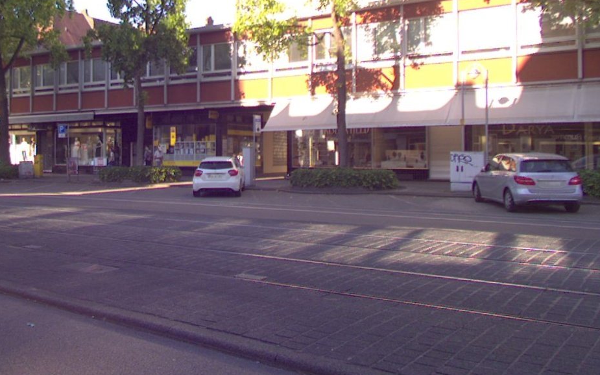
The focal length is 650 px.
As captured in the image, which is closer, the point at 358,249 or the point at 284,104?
the point at 358,249

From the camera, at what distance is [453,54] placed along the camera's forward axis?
2845 centimetres

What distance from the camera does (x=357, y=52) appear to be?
3051 centimetres

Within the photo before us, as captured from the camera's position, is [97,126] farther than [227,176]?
Yes

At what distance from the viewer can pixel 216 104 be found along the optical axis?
34.0 m

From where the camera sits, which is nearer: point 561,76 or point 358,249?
point 358,249

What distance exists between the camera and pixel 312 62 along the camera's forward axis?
31.5 metres

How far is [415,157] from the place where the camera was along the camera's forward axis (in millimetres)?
32311

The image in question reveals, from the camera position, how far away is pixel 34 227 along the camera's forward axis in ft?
37.5

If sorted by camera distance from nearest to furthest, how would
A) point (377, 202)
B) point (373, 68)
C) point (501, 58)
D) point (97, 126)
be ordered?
point (377, 202)
point (501, 58)
point (373, 68)
point (97, 126)

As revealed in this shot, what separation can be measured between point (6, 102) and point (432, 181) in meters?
23.8

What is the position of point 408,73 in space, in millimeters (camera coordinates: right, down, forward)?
(4642, -4875, 29334)

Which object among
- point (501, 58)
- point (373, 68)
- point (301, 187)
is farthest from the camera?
point (373, 68)

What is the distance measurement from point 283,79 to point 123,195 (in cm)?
1084

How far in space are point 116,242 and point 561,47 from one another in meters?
22.0

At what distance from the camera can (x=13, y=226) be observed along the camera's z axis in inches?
458

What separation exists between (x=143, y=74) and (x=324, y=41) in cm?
1195

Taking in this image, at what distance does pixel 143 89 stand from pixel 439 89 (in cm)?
1661

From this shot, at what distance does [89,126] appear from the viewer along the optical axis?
136 ft

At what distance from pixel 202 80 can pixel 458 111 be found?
1372 cm

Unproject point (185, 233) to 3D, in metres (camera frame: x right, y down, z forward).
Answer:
(-1.97, 0.78, 11.11)

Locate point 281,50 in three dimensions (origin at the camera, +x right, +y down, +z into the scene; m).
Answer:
(-0.78, -5.48, 26.52)

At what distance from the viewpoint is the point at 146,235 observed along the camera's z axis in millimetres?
10727
